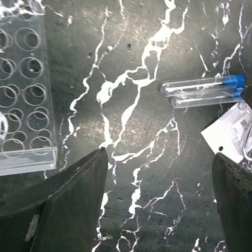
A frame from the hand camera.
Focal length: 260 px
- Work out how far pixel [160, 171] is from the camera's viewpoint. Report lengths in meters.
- 0.269 meters
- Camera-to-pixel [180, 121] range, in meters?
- 0.257 meters
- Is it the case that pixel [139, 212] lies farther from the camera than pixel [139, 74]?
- Yes
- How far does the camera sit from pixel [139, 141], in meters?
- 0.255 meters
